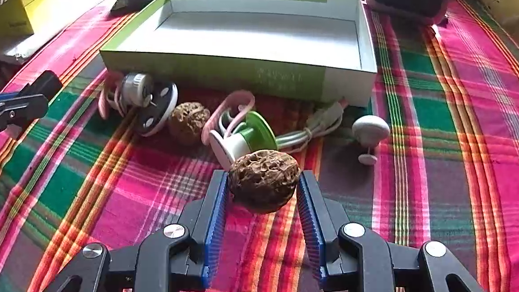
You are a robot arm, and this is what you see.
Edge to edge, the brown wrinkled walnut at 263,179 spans 0.027m.
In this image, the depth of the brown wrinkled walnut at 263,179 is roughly 0.104m.
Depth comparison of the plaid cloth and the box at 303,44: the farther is the box.
